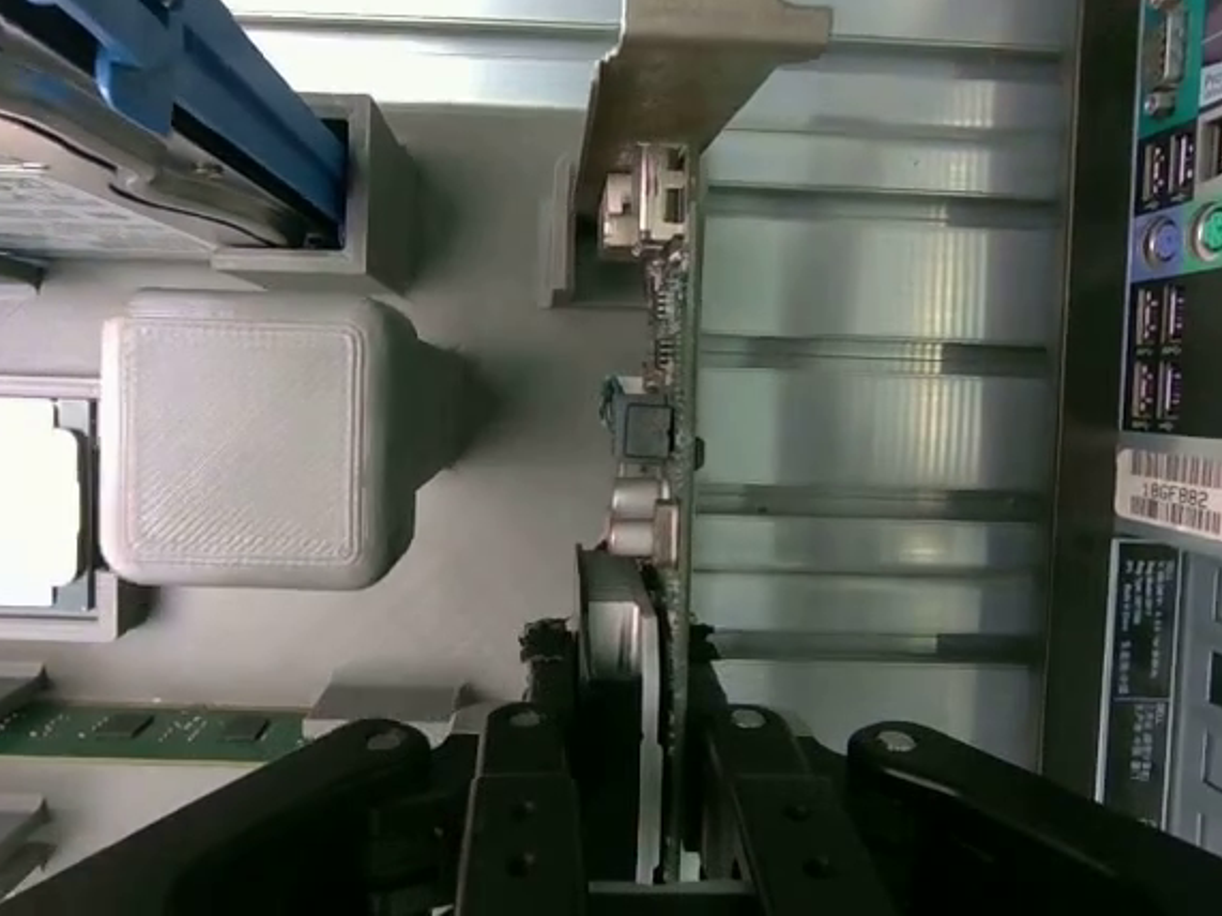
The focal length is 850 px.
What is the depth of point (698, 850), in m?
0.115
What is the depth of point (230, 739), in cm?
20.2
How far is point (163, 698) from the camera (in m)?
0.220
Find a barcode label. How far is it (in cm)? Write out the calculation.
Pixel: (1163, 489)
Edges: (1173, 528), (1182, 454)
Size in the image = sqrt((1182 - 1173)**2 + (528 - 454)**2) = 75 px
Physical size ~ 1.7 cm
Distance = focal length * physical size / size in the image = 850 * 1.7 / 75 = 19.3 cm
